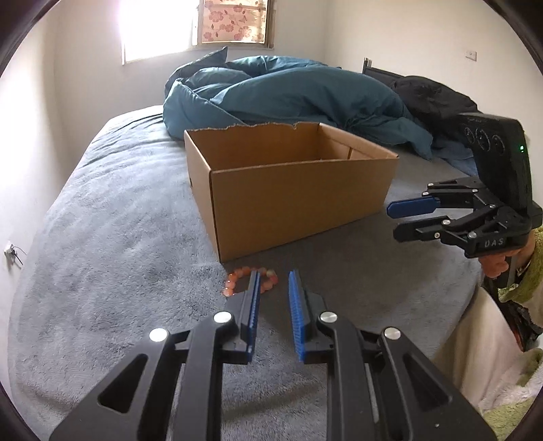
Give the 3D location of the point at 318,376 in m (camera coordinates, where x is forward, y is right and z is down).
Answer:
(0.137, 0.038, 0.121)

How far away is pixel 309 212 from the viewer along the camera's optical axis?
0.25m

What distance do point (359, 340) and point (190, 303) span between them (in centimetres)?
16.9

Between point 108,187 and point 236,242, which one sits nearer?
point 236,242

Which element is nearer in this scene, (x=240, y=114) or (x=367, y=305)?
(x=367, y=305)

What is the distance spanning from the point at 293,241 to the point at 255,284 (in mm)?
168

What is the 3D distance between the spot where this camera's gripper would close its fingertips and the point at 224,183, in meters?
0.10

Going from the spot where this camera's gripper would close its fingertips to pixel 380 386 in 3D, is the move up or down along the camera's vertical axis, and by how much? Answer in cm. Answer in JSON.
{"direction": "down", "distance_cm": 1.8}

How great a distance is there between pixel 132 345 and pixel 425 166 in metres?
0.97

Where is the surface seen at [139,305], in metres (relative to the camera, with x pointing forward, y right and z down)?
(0.172, -0.135, 0.078)

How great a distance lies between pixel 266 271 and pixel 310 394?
0.14m

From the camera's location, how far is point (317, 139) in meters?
0.45

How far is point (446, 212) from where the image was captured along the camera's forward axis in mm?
378

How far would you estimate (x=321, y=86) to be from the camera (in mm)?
539

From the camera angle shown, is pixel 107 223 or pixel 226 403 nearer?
pixel 226 403

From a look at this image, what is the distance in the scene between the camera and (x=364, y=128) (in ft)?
2.54

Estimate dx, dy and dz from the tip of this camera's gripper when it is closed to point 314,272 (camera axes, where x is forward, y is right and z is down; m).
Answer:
(0.102, 0.048, 0.016)

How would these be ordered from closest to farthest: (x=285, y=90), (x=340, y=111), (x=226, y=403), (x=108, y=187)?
(x=226, y=403) → (x=108, y=187) → (x=285, y=90) → (x=340, y=111)

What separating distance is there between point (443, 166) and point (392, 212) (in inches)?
36.25

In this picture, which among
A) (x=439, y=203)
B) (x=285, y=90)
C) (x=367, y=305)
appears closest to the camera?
(x=439, y=203)

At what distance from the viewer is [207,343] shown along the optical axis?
0.06 m

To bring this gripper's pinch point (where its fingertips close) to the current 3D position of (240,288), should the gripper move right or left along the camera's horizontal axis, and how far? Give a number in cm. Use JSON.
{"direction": "left", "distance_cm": 3.2}

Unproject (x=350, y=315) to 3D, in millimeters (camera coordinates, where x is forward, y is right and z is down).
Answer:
(187, 78, 87)

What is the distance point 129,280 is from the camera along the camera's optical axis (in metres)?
0.19

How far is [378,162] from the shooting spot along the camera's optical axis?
0.26 meters

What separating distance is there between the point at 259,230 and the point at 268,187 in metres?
0.05

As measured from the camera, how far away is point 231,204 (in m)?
0.19
